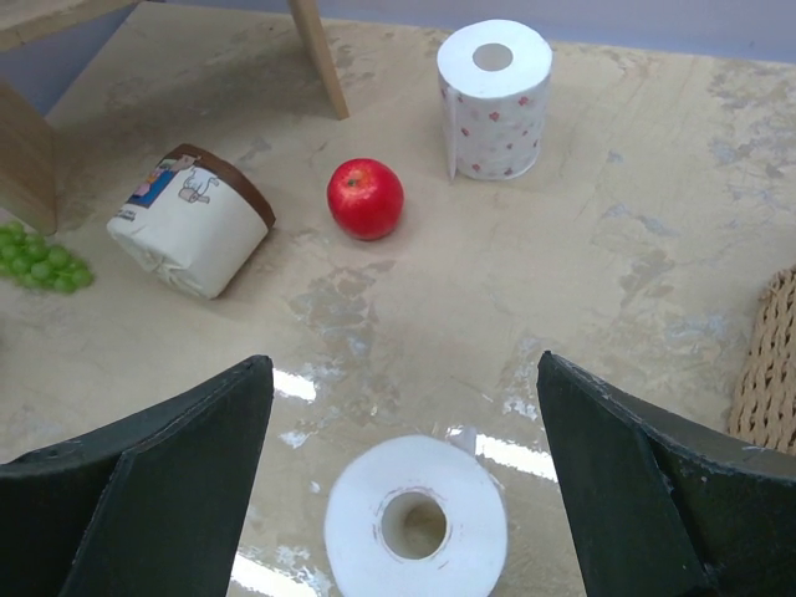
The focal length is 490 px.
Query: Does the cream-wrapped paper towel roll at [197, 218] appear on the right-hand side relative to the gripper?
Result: no
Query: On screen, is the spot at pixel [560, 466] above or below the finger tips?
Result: below
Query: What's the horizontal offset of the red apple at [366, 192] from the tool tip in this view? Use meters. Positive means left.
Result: 0.039
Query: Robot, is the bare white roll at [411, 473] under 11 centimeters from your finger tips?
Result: no
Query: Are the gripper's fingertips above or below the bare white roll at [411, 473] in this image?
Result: above
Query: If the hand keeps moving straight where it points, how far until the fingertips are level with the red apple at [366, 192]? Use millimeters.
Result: 298
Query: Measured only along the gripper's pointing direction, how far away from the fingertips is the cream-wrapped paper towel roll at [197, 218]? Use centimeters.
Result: 26.4
